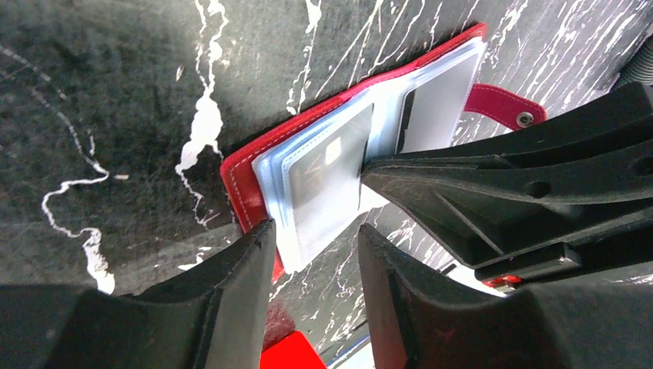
**Question:** Which is the more faraway one, pixel (617, 154) or pixel (482, 351)?
**Answer:** pixel (617, 154)

**Question:** How far back from the lens is pixel (406, 350) (mm)?
**Answer:** about 66 mm

**Question:** How far is pixel (413, 21) to pixel (627, 51) (mm)?
**Answer:** about 520 mm

